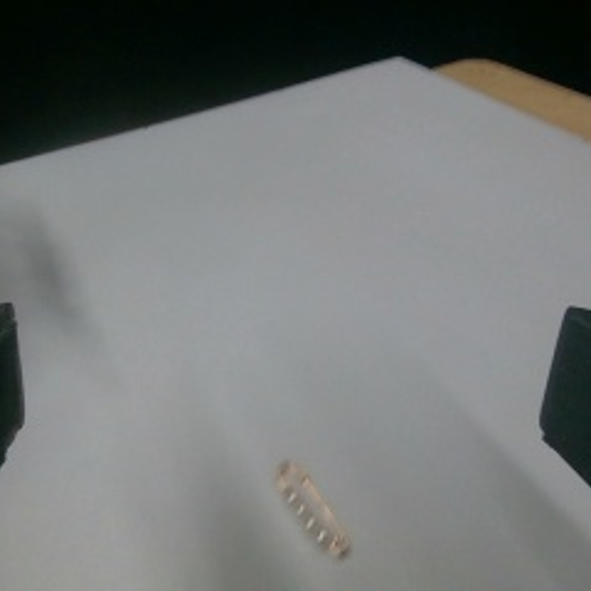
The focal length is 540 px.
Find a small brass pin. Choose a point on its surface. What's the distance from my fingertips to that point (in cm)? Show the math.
Where the fingertips would meet: pixel (268, 326), depth ≈ 11.2 cm
Small brass pin: pixel (313, 510), depth ≈ 19.0 cm
Ahead = object depth − fingertip depth = 19.0 − 11.2 = 7.8 cm
Right of the fingertips ≈ 2.3 cm
Down from the fingertips ≈ 7.0 cm
Straight-line distance = √(ahead² + right² + down²) = √(7.8² + 2.3² + 7.0²) = 10.7 cm
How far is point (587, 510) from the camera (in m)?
0.180
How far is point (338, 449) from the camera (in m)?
0.207
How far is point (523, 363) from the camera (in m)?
0.228
